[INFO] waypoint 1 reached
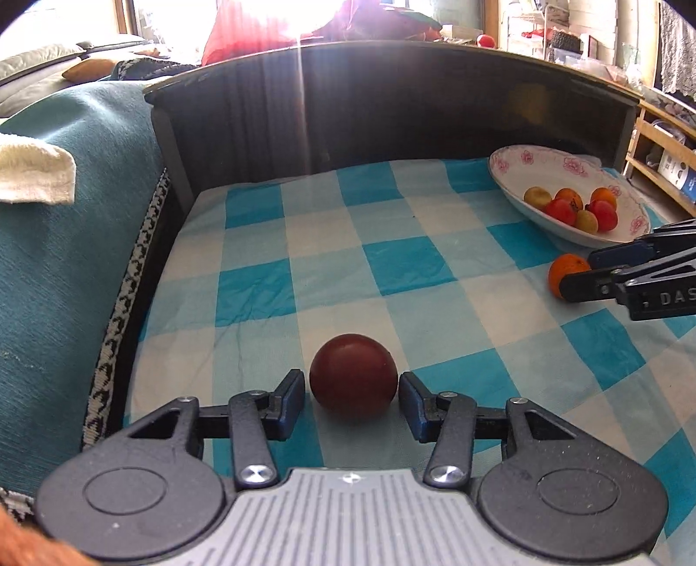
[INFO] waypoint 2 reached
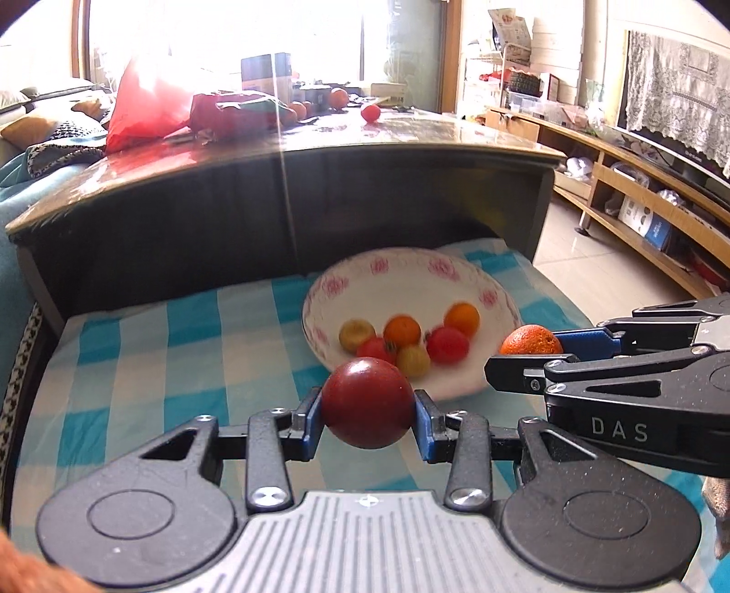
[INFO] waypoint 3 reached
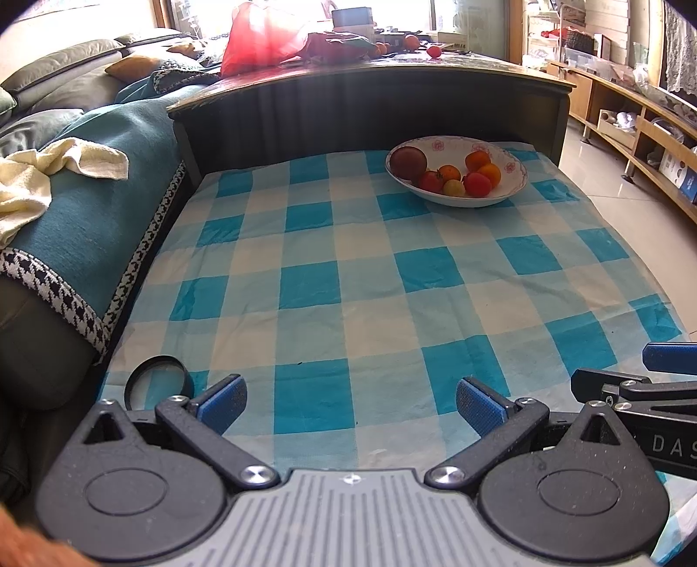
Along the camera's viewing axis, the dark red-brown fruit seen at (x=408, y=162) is 33 centimeters out.
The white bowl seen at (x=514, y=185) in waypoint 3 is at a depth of 33 centimeters.
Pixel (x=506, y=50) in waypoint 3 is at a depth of 189 centimeters.
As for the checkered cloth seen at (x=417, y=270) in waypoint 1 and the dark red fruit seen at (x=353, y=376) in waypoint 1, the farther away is the checkered cloth.
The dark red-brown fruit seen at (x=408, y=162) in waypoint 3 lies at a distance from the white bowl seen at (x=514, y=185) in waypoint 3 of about 13 centimeters.
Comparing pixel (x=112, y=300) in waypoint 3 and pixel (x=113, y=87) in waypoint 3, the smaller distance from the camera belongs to pixel (x=112, y=300) in waypoint 3.
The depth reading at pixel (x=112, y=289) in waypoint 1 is 17 centimeters.
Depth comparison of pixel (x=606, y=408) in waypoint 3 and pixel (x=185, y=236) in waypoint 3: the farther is pixel (x=185, y=236) in waypoint 3.
